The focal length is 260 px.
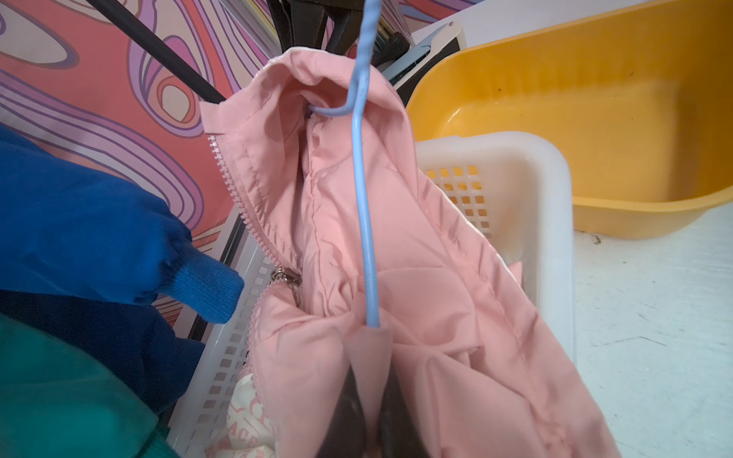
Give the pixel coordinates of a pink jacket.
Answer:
(416, 285)

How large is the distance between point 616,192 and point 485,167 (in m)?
0.127

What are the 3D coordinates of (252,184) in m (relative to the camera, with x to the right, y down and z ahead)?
(-0.060, -0.020, 0.133)

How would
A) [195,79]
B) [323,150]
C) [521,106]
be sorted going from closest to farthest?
1. [323,150]
2. [521,106]
3. [195,79]

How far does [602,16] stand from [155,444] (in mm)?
407

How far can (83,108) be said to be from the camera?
426 millimetres

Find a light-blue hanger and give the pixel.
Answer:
(365,222)

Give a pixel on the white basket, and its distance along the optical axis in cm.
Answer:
(527,179), 15.0 cm

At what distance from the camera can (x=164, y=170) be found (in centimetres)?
51.1

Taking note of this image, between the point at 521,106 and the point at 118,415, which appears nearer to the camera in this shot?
the point at 118,415

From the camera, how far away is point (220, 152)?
125 millimetres

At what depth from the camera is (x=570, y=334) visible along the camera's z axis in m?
0.106

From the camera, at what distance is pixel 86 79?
42.7 centimetres

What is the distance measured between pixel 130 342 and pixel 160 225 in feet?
0.493

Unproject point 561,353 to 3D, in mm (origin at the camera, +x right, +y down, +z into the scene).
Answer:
(78, 48, 103)

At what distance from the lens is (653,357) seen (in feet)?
0.530

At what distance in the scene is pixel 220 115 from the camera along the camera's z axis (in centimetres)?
12.3

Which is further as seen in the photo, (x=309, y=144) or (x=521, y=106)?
(x=521, y=106)

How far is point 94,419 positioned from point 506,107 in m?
0.397

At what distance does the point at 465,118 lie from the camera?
0.317m
